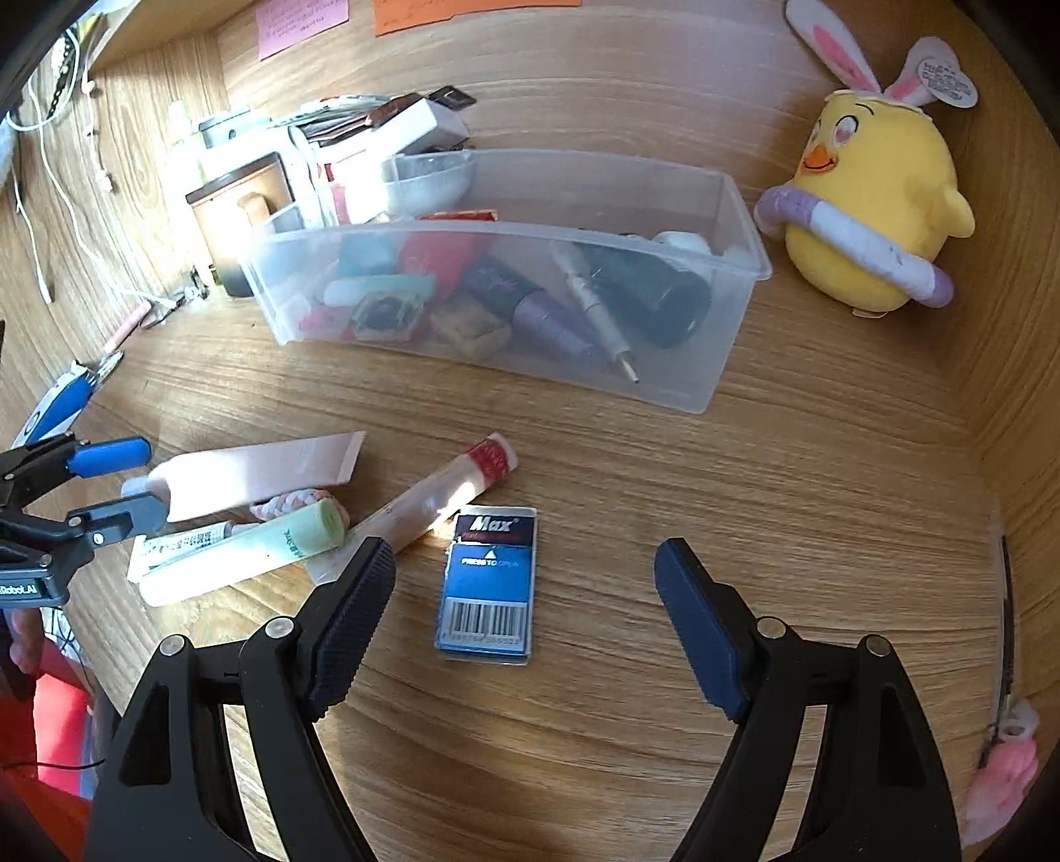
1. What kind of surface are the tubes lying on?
A wood-grain surface
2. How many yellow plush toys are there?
There is one yellow plush toy.
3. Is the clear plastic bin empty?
No, the bin has various items in it.
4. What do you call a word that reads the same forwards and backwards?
A palindrome
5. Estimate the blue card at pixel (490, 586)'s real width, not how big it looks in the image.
About 2.8 cm, judging by the image.
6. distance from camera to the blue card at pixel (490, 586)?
Maybe 11.8 cm.
